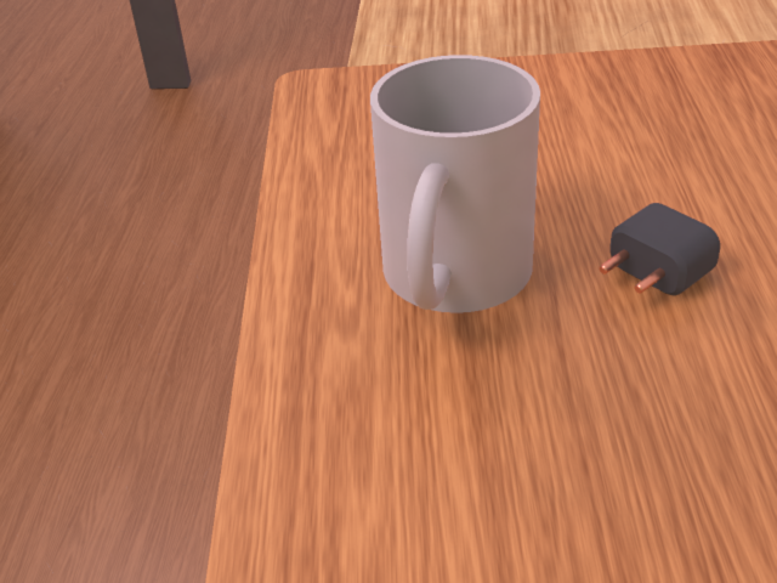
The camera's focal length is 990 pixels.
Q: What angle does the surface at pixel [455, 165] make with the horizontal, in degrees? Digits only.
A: 90
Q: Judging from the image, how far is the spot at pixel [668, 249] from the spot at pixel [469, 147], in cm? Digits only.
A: 10.4
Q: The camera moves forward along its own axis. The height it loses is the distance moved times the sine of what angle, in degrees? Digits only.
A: 39
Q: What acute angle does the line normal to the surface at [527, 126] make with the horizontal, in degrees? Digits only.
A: 0
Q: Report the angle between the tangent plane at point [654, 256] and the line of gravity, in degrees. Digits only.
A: 1
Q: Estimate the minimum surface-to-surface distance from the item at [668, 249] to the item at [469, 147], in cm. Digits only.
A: 3.0
